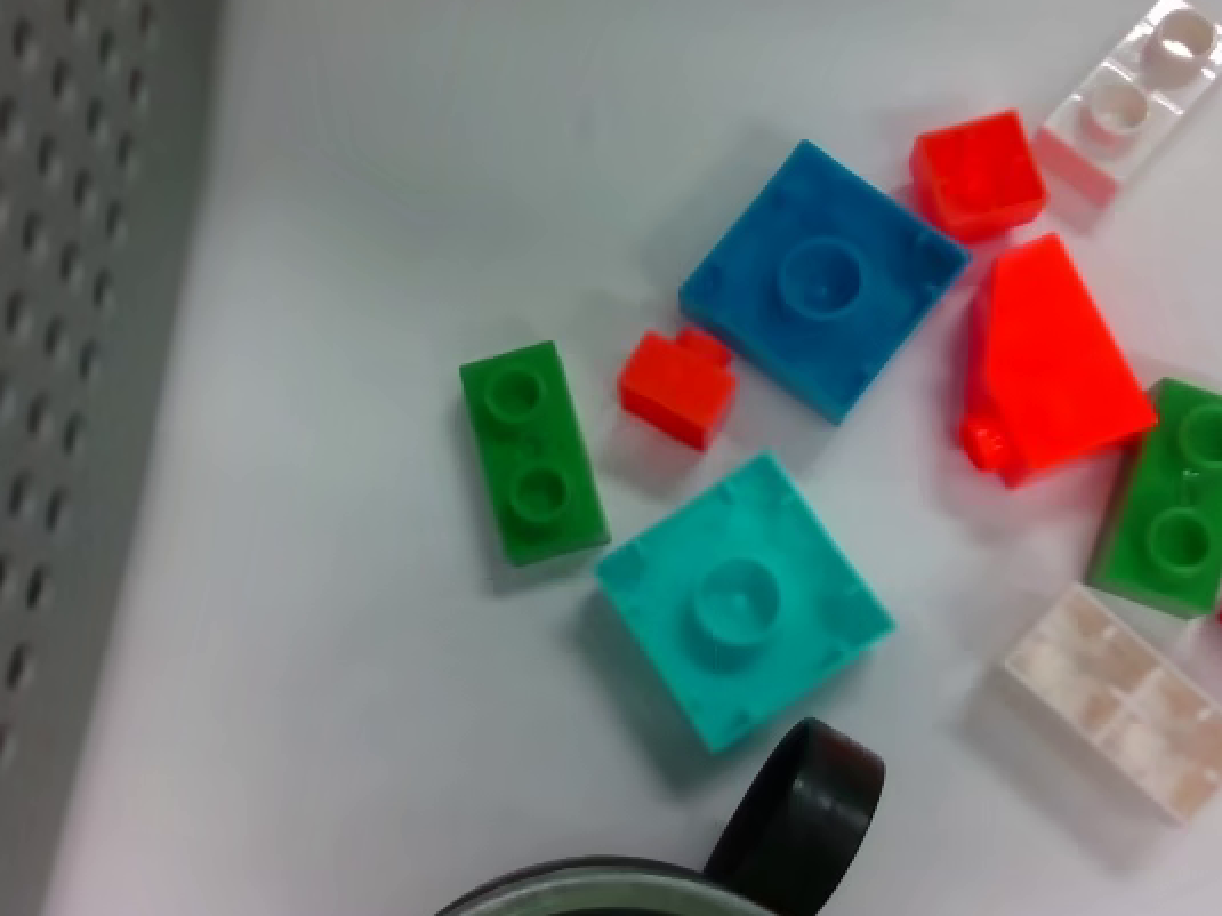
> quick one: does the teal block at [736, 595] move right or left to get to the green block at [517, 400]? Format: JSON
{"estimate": "left"}
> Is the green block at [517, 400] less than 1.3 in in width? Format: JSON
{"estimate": true}
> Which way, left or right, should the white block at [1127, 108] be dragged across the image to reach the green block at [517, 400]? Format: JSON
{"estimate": "left"}
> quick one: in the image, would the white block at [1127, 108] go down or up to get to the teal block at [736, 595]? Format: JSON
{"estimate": "down"}
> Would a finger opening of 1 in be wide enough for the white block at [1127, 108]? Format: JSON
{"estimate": true}
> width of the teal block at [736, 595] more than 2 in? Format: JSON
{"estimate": false}
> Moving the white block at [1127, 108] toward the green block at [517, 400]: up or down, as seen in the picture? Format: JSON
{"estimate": "down"}
